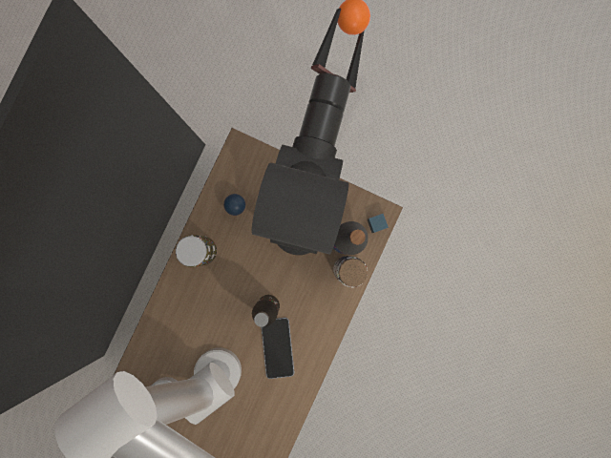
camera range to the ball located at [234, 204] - 1.18 meters
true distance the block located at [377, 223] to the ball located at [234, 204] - 0.37 meters
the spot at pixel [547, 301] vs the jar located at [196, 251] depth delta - 0.87 meters
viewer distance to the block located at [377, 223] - 1.20 meters
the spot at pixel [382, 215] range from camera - 1.20 meters
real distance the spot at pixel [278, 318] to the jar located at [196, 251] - 0.29 meters
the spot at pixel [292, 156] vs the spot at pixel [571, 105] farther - the spot at pixel [571, 105]
